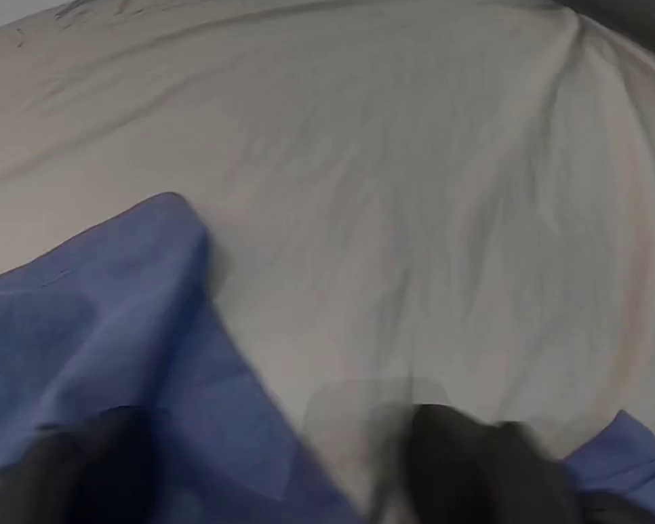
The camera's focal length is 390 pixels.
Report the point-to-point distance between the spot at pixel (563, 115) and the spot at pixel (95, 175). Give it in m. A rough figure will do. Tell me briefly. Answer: I get 0.32m.
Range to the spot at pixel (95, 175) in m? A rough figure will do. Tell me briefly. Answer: Its depth is about 0.19m.
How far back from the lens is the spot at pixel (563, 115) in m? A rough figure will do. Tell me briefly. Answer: Somewhere near 0.24m.
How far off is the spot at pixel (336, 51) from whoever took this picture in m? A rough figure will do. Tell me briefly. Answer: Its depth is about 0.31m.
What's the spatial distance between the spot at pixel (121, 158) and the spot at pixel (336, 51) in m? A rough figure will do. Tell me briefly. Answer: approx 0.21m
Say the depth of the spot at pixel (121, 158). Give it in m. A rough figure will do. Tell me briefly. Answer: It's about 0.20m away.
